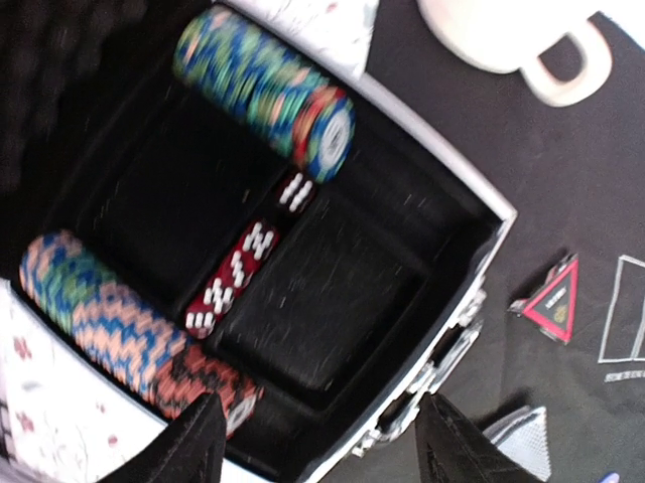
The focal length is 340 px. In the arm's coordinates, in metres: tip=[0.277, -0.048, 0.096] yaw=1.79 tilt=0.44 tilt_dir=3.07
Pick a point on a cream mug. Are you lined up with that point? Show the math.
Cream mug: at (500, 35)
Where the gripper would land: (299, 329)
Error right in the picture ≈ 0.115 m
Error up in the picture ≈ 0.169 m
Picture right, in the arm's axes = (cos(yaw), sin(yaw)) = (cos(1.79), sin(1.79)) = (-0.217, 0.976)
Picture up, in the arm's axes = (-sin(yaw), cos(yaw)) = (-0.976, -0.217)
Move = error right * picture right + error up * picture up = 0.115 * (-0.217, 0.976) + 0.169 * (-0.976, -0.217) = (-0.190, 0.076) m
New position = tip + move = (0.277, -0.048) + (-0.190, 0.076) = (0.087, 0.028) m
Length of the move = sqrt((-0.190)^2 + 0.076^2) = 0.205 m
Lined up (within 0.02 m)? 0.205 >= 0.02, so no
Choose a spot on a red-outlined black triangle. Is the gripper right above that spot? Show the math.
Red-outlined black triangle: at (529, 312)
Where the gripper would land: (299, 329)
Error right in the picture ≈ 0.152 m
Error up in the picture ≈ -0.002 m
Picture right, in the arm's axes = (cos(yaw), sin(yaw)) = (cos(1.79), sin(1.79)) = (-0.217, 0.976)
Picture up, in the arm's axes = (-sin(yaw), cos(yaw)) = (-0.976, -0.217)
Move = error right * picture right + error up * picture up = 0.152 * (-0.217, 0.976) + (-0.002) * (-0.976, -0.217) = (-0.031, 0.149) m
New position = tip + move = (0.277, -0.048) + (-0.031, 0.149) = (0.246, 0.101) m
Length of the move = sqrt((-0.031)^2 + 0.149^2) = 0.152 m
Lined up (within 0.02 m)? 0.152 >= 0.02, so no
